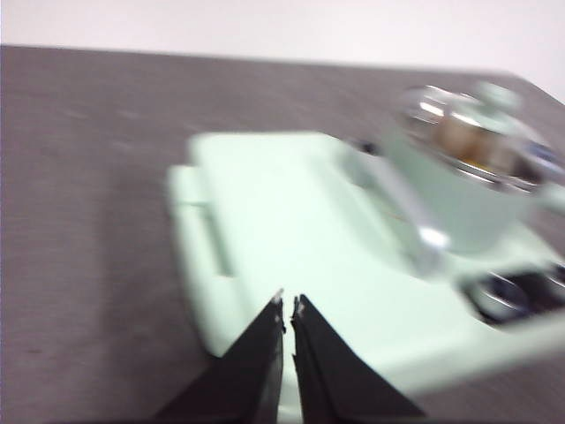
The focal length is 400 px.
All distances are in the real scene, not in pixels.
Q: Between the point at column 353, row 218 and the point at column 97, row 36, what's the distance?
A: ~21.2 in
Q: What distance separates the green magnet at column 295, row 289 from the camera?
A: I can't see the green magnet here.
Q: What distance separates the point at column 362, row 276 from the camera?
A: I'd estimate 11.6 in.
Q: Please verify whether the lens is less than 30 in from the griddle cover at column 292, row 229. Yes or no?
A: yes
